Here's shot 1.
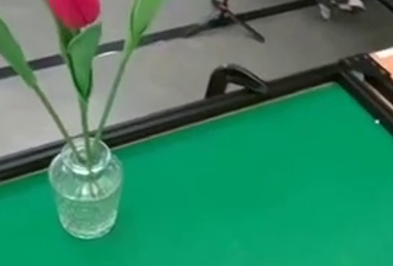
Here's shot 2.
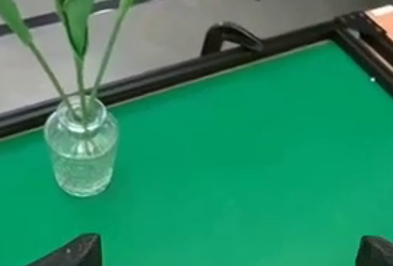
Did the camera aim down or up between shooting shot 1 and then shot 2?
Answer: down
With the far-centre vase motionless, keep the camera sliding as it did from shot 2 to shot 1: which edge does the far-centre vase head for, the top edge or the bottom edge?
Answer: the bottom edge
